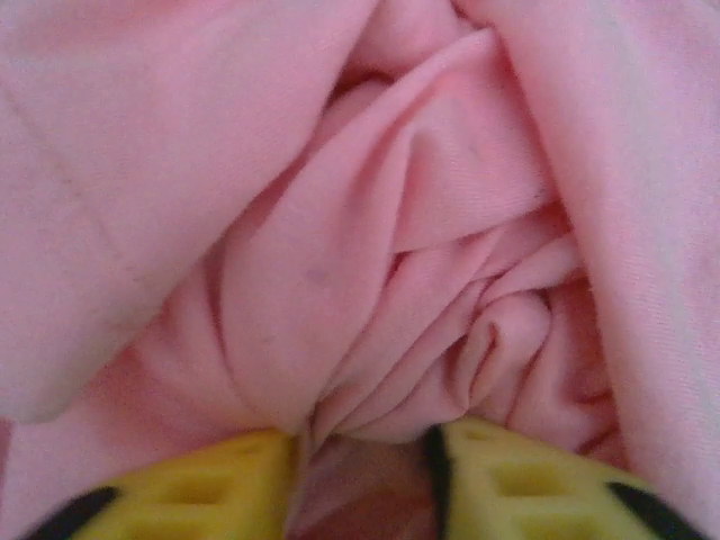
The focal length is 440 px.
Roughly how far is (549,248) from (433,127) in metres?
0.03

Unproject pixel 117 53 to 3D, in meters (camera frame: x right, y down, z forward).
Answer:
(-0.039, -0.036, 0.072)

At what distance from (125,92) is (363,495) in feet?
0.29

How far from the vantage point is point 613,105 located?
0.08m

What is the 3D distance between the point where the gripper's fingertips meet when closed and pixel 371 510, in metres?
0.02

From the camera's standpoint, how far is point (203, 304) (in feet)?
0.28

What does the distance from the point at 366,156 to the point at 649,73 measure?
0.06 metres

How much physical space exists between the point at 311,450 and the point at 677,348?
7.0cm

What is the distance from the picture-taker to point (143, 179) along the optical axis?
0.231ft

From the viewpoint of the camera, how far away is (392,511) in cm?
9.5

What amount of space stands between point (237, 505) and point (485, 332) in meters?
0.05

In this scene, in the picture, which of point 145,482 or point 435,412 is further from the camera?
point 435,412

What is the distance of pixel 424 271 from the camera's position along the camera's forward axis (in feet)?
0.27

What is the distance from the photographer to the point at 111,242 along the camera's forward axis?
69 millimetres

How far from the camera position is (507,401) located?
0.09 m

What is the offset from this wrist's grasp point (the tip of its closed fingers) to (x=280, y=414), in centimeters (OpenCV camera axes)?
(-1.5, -0.7, -0.9)

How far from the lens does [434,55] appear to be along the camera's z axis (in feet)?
0.27

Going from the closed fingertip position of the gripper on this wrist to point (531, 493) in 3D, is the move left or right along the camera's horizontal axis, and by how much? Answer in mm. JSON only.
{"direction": "right", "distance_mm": 26}

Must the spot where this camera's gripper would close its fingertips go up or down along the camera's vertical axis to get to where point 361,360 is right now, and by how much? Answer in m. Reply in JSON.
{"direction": "up", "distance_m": 0.018}

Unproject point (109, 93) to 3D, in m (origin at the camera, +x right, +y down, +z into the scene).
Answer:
(-0.040, -0.029, 0.071)

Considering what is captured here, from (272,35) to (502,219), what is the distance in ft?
0.17

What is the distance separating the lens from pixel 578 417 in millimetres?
85

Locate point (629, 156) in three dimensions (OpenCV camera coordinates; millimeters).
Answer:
(50, -21, 79)
